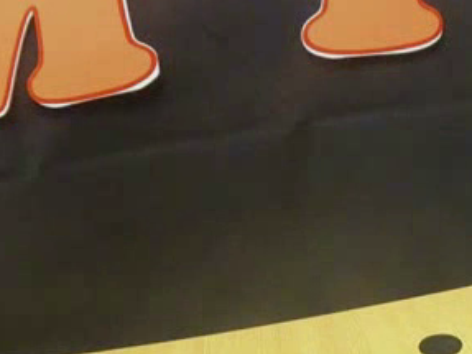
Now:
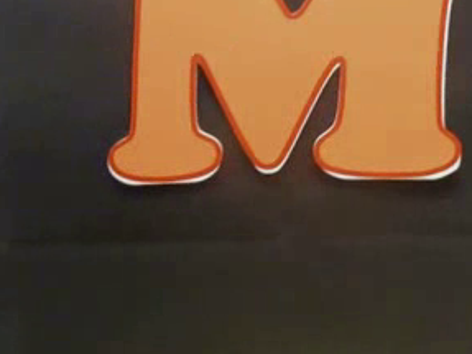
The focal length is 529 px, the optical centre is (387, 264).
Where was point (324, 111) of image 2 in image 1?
[29, 53]
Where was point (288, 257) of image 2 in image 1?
[42, 190]
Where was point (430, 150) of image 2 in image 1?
[126, 65]
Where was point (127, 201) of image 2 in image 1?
out of view
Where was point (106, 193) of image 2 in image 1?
out of view
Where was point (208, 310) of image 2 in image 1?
out of view
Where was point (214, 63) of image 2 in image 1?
out of view
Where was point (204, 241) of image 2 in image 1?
out of view
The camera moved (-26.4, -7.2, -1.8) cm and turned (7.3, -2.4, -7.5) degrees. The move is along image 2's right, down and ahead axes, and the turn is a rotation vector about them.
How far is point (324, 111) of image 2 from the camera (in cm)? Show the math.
In image 1: (29, 53)
Lens distortion: too large to triangulate
Depth ≈ 49.3 cm
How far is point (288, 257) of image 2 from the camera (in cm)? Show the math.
In image 1: (42, 190)
Lens distortion: too large to triangulate
Depth ≈ 56.7 cm
